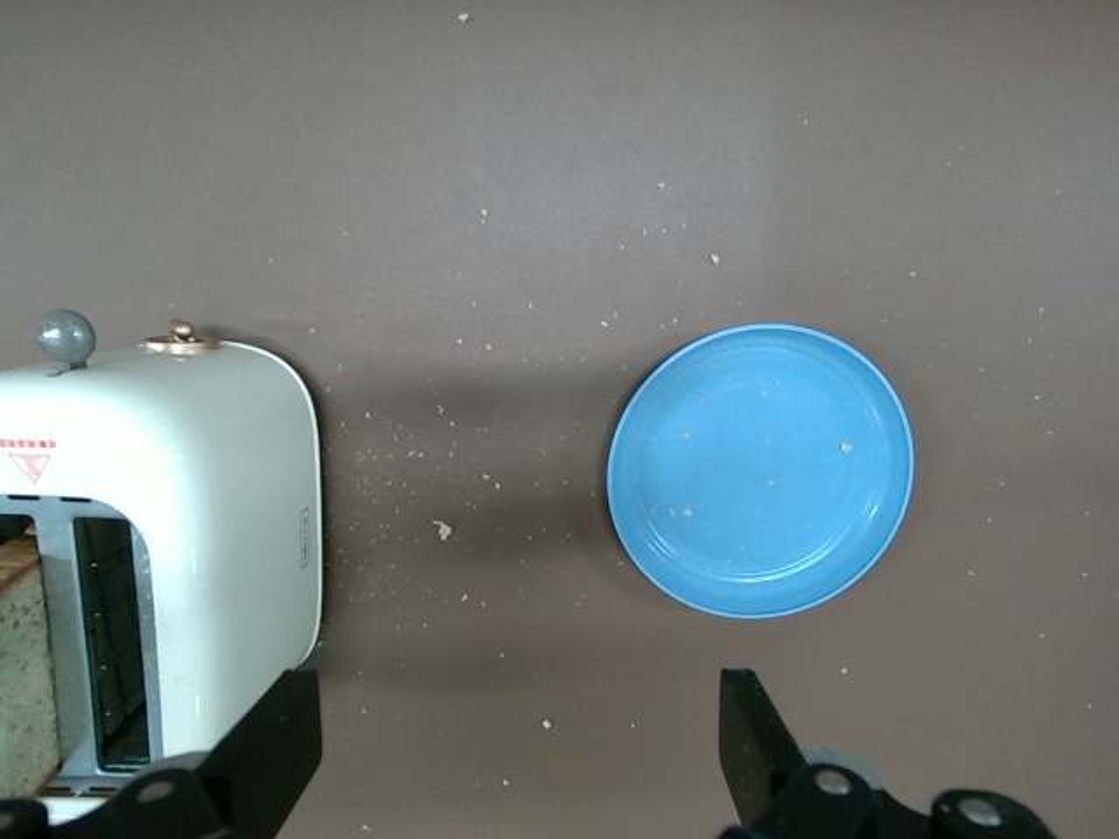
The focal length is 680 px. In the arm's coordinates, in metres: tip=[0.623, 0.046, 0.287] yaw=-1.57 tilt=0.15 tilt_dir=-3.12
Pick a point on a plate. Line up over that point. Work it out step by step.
Plate: pixel (759, 472)
Where the gripper would land: (548, 418)
Error right in the image ≈ 0.141 m
Error up in the image ≈ -0.039 m
Image right, in the arm's axes = (cos(yaw), sin(yaw)) = (cos(-1.57), sin(-1.57)) = (0.001, -1.000)
Image up, in the arm's axes = (-sin(yaw), cos(yaw)) = (1.000, 0.001)
Move = error right × image right + error up × image up = 0.141 × (0.001, -1.000) + (-0.039) × (1.000, 0.001) = (-0.039, -0.141) m
Target = tip + move = (0.623, 0.046) + (-0.039, -0.141) = (0.584, -0.095) m
Distance to move = √((-0.039)² + (-0.141)²) = 0.146 m
Lined up to begin with (within 0.02 m)? 0.146 ≥ 0.02, so no
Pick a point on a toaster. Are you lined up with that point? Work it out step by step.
Toaster: pixel (161, 476)
Where the gripper would land: (548, 418)
Error right in the image ≈ -0.164 m
Error up in the image ≈ 0.013 m, ignoring height (the point only appears below the landing spot because of the viewpoint)
Image right, in the arm's axes = (cos(yaw), sin(yaw)) = (cos(-1.57), sin(-1.57)) = (0.001, -1.000)
Image up, in the arm's axes = (-sin(yaw), cos(yaw)) = (1.000, 0.001)
Move = error right × image right + error up × image up = -0.164 × (0.001, -1.000) + 0.013 × (1.000, 0.001) = (0.013, 0.164) m
Target = tip + move = (0.623, 0.046) + (0.013, 0.164) = (0.636, 0.210) m
Distance to move = √(0.013² + 0.164²) = 0.165 m
Lined up (within 0.02 m)? 0.165 ≥ 0.02, so no
